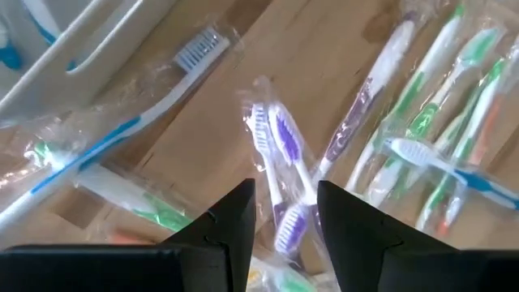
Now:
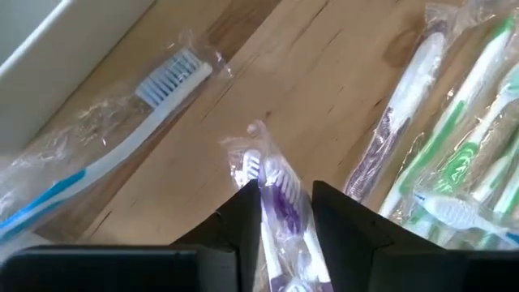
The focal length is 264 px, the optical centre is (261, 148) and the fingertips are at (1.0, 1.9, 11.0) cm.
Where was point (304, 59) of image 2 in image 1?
[300, 36]
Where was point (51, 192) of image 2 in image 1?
[116, 131]
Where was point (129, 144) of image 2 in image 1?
[170, 98]
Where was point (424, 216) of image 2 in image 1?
[395, 160]
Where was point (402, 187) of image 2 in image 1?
[377, 139]
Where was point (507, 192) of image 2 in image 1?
[461, 142]
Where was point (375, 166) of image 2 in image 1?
[357, 121]
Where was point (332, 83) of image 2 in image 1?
[323, 55]
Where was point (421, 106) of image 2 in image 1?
[393, 76]
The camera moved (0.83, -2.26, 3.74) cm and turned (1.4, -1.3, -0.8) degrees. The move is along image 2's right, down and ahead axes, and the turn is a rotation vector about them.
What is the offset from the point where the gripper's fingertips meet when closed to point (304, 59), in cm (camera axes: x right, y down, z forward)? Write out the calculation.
Match in image 1: (300, 36)
Lens distortion: small, but the point shifts too little to triangulate reliably
Depth ≈ 12.6 cm
Right of the camera = (x - centre x) * depth / focal length = (304 - 261) * 12.6 / 264 = 2.1 cm
Down from the camera = (y - centre y) * depth / focal length = (59 - 148) * 12.6 / 264 = -4.2 cm
Offset = (right, down, depth) - fingertips = (2.1, -4.2, 12.6) - (1.0, 1.9, 11.0) = (1.1, -6.1, 1.6) cm
If I closed now, would that point be between the fingertips? no
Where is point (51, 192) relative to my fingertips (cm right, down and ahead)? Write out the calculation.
Match in image 1: (116, 131)
Lens distortion: small
Without the rotation = (116, 131) rotated by (-1.4, 1.3, 0.8) degrees = (124, 136)
Shift in x = 124 - 51 = 73 px
Pixels from centre = 124 - 261 = -137 px
Depth = (focal length * move right - pixels from centre * move ahead) / shift = (264 * 0.83 - (-137) * 3.74) / 73 = (219.12 - (-512.38)) / 73 = 731.5 / 73 = 10.0 cm
Right of the camera = (x - centre x) * depth / focal length = (51 - 261) * 10.0 / 264 = -8.0 cm
Down from the camera = (y - centre y) * depth / focal length = (192 - 148) * 10.0 / 264 = 1.7 cm
Offset = (right, down, depth) - fingertips = (-8.0, 1.7, 10.0) - (1.0, 1.9, 11.0) = (-9.0, -0.2, -1.0) cm
If I closed now, would that point be between the fingertips? no
